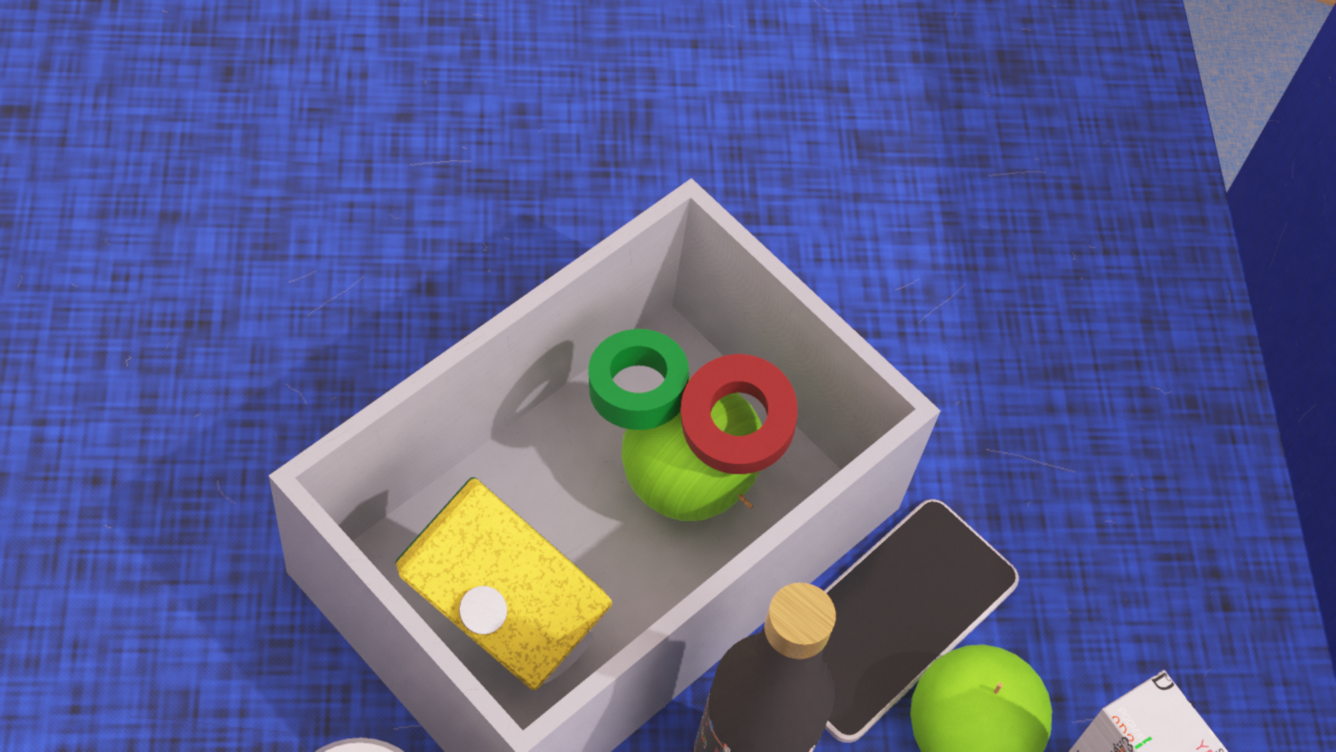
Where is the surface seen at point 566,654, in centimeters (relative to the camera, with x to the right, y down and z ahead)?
(-5.4, 14.7, 104.2)

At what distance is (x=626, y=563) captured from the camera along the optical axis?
113.7 centimetres

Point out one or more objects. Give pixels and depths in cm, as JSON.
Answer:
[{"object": "coin", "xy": [483, 610], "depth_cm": 102.5}, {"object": "sponge", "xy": [511, 568], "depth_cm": 103.1}]

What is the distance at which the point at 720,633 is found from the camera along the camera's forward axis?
42.07 inches

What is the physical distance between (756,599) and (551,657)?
0.388 feet

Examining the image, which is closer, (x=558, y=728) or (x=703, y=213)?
(x=558, y=728)

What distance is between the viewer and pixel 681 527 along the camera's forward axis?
115.1 cm

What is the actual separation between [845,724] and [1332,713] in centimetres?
28.7

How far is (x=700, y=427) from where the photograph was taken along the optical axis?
1.07 m

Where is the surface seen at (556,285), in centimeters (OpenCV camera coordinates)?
(-6.2, -5.0, 108.9)

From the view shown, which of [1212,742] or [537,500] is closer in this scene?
[1212,742]

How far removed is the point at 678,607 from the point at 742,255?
0.23 metres

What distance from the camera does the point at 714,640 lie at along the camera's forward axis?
107.2cm

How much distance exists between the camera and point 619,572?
1.13 meters

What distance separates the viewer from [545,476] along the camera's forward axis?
1.16 metres

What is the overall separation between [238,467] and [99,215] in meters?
0.20

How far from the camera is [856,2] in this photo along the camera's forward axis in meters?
1.37

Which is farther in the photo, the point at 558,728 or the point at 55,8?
the point at 55,8
